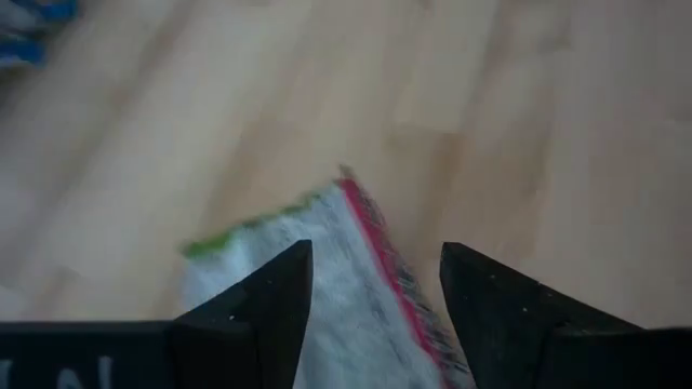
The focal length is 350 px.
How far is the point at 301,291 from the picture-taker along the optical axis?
9.0cm

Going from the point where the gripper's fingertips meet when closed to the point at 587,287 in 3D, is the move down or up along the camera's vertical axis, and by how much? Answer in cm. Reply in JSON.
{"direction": "down", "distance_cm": 2.5}

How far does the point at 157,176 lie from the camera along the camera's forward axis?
0.798ft

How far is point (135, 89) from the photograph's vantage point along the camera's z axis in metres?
0.28

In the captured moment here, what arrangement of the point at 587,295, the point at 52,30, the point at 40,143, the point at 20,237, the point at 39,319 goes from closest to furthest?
the point at 587,295 → the point at 39,319 → the point at 20,237 → the point at 40,143 → the point at 52,30

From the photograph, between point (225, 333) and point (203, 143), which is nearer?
point (225, 333)

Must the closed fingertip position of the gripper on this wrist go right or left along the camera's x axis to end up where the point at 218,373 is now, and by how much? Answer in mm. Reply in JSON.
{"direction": "left", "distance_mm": 27}

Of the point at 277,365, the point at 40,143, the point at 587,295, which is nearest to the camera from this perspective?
the point at 277,365

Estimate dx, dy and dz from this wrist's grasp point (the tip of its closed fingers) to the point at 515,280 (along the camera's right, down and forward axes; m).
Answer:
(0.027, -0.001, -0.033)

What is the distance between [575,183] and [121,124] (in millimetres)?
314

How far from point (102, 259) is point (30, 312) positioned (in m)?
0.05

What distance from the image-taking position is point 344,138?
0.23 metres

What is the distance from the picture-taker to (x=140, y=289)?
0.696ft

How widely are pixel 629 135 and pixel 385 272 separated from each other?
0.16 meters

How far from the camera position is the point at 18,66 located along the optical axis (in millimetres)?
317

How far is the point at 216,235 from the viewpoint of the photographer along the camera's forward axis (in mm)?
217

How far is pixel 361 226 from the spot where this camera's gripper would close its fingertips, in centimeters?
6.0

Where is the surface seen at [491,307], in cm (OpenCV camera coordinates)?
(3.1, 2.4, 7.5)

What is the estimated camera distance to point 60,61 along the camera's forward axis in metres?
0.31

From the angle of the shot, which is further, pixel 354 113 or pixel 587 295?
pixel 354 113

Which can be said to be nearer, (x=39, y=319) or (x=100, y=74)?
(x=39, y=319)

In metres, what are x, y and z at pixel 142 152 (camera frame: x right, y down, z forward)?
(-0.151, -0.033, 0.254)

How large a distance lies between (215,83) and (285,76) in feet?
0.19

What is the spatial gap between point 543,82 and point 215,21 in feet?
0.86

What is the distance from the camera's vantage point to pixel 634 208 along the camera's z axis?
0.18m

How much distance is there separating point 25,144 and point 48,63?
0.287 ft

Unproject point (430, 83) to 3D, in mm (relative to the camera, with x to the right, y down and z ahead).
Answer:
(55, -77, 234)
